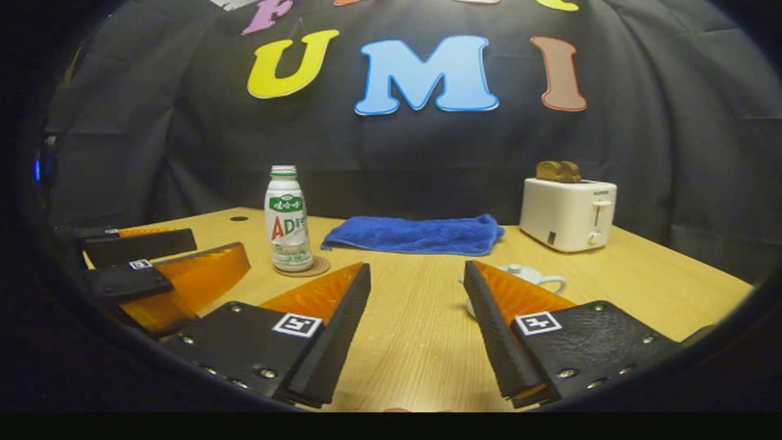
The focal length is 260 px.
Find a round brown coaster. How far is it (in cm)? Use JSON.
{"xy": [319, 266], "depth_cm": 38.8}
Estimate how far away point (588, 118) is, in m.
0.549
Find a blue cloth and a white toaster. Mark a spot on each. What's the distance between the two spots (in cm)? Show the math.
Blue cloth: at (380, 234), depth ≈ 50.0 cm
White toaster: at (565, 208), depth ≈ 38.9 cm
Difference across the image ≈ 33.0 cm
Depth difference = 50.0 - 38.9 = 11.1 cm
Straight-line distance = √(difference across the image² + depth difference²) = √(33.0² + 11.1²) = 34.8 cm
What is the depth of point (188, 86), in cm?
68.6
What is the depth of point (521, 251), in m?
0.445
